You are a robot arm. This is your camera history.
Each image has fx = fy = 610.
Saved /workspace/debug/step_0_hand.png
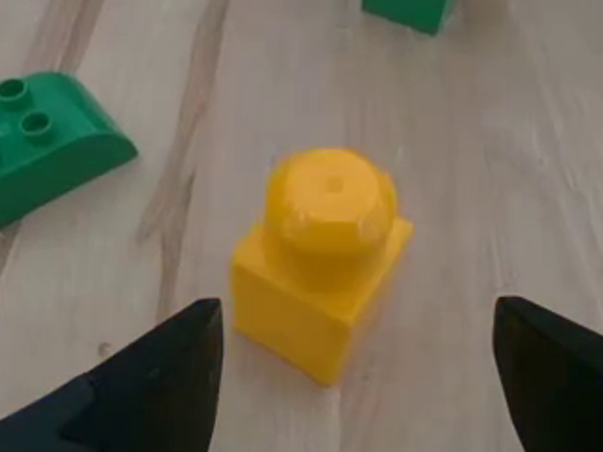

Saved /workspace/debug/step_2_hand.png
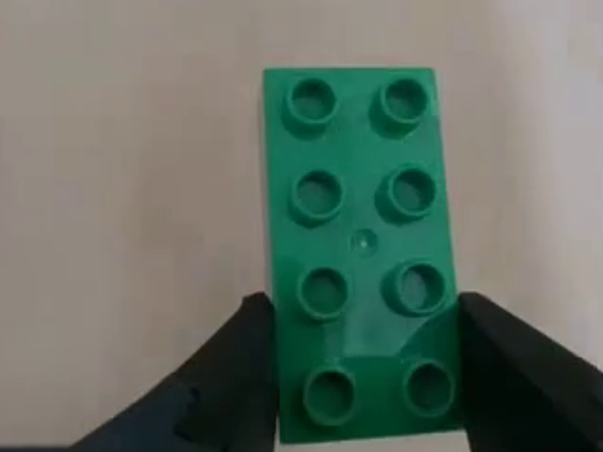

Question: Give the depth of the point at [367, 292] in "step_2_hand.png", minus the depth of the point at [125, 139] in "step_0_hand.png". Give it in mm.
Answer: -79 mm

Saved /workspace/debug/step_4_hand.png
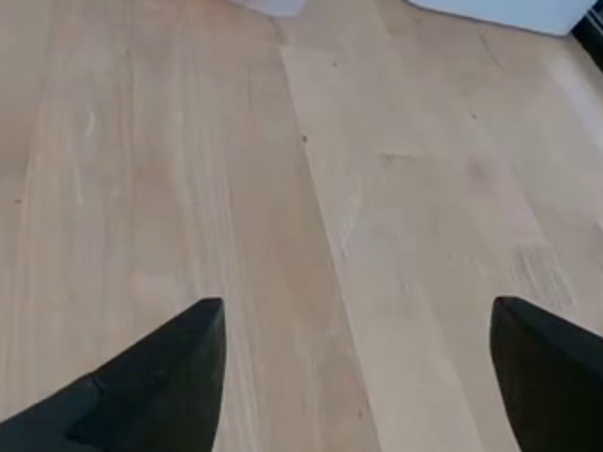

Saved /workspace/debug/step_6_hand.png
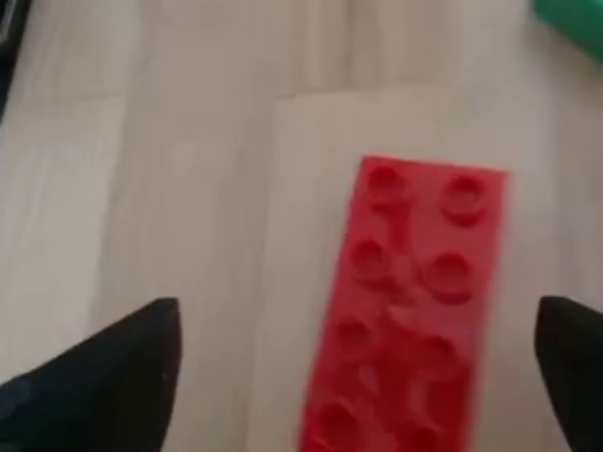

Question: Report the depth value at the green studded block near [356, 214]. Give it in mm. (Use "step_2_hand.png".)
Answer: roughly 96 mm

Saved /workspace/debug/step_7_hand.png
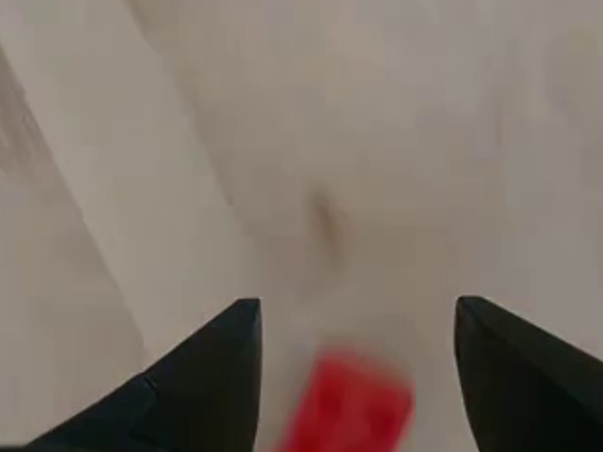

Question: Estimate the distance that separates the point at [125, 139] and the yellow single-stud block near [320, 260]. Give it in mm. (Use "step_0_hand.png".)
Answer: roughly 89 mm

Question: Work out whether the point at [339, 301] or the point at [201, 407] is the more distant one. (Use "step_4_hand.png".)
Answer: the point at [339, 301]

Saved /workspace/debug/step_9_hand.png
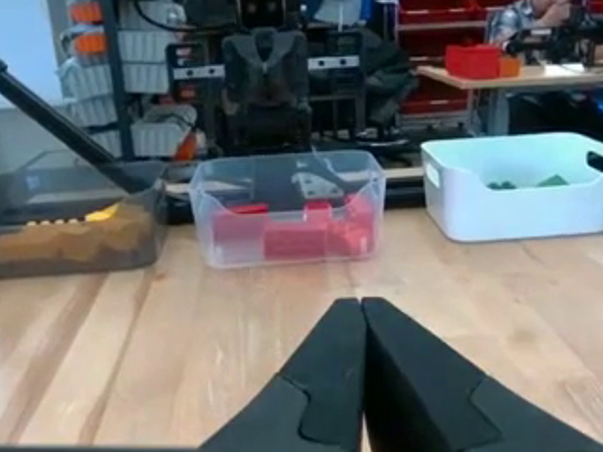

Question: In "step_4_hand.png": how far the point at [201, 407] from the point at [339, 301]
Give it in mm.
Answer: roughly 179 mm

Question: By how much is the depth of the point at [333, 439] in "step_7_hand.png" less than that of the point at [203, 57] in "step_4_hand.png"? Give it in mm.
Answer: 160 mm

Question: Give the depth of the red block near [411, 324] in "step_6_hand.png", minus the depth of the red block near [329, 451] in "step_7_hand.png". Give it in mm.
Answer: -73 mm

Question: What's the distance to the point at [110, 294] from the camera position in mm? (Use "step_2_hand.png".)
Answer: roughly 143 mm

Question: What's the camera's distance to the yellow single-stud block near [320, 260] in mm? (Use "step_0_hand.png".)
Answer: roughly 108 mm

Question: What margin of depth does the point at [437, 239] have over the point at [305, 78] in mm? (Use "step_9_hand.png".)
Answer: roughly 83 mm

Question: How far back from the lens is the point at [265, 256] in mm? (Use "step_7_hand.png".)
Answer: roughly 191 mm

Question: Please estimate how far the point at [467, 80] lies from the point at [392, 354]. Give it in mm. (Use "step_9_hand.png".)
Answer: roughly 2423 mm

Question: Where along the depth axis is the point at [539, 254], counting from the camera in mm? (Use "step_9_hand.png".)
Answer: roughly 579 mm

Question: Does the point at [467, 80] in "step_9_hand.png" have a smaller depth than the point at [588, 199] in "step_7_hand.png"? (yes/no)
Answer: no

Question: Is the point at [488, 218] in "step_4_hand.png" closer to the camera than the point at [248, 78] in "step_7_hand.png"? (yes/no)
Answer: no

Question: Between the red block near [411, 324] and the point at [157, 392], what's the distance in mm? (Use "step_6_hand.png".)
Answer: roughly 47 mm

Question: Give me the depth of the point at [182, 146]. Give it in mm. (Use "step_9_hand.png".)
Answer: roughly 2661 mm

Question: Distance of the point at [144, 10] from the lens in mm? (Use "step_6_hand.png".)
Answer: roughly 183 mm

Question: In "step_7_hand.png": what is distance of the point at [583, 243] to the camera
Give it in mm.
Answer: roughly 183 mm

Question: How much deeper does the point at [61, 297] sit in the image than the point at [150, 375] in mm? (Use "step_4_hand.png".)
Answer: roughly 151 mm

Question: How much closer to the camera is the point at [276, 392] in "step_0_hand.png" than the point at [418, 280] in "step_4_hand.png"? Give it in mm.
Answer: 143 mm

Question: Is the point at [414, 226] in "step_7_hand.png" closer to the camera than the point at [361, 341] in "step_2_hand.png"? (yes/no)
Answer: no

